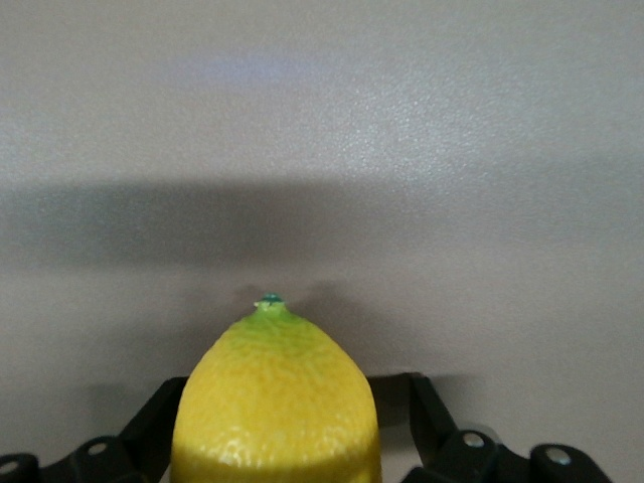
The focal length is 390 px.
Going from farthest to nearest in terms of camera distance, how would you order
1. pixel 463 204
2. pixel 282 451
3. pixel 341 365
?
1. pixel 463 204
2. pixel 341 365
3. pixel 282 451

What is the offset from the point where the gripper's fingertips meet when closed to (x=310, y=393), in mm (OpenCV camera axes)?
(7, -21, -63)

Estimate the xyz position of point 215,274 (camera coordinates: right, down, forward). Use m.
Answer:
(-0.039, 0.011, 0.139)

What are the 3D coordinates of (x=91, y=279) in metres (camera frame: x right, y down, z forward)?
(-0.084, 0.013, 0.138)

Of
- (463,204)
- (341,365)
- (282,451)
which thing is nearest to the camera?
(282,451)

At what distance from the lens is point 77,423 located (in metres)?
0.147

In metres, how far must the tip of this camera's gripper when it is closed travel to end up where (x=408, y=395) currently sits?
0.045

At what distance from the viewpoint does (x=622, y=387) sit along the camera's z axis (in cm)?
15.0

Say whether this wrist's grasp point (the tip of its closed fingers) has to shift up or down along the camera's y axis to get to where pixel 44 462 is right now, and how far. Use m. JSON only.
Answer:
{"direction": "down", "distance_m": 0.025}

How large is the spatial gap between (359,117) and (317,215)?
0.036m

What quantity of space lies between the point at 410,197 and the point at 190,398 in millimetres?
94

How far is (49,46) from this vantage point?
0.125 m

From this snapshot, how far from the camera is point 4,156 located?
131 mm

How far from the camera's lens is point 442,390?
5.86 inches

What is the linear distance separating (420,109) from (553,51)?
4.8cm

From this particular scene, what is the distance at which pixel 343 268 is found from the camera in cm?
14.0

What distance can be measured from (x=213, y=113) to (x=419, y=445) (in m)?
0.133

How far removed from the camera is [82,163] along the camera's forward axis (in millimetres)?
132

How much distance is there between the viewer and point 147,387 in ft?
0.478

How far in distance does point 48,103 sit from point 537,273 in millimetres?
180

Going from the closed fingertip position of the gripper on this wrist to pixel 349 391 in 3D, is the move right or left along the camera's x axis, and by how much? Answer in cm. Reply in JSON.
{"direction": "right", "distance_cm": 1.8}

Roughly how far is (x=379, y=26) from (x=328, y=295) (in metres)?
0.093

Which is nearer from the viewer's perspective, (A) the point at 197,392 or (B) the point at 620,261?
(A) the point at 197,392

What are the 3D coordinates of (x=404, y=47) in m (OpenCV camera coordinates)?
(0.026, -0.065, 0.128)

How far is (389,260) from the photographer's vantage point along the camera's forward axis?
14.0 cm

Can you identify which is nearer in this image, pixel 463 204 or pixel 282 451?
pixel 282 451

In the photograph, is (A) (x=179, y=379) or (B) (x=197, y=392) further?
(A) (x=179, y=379)
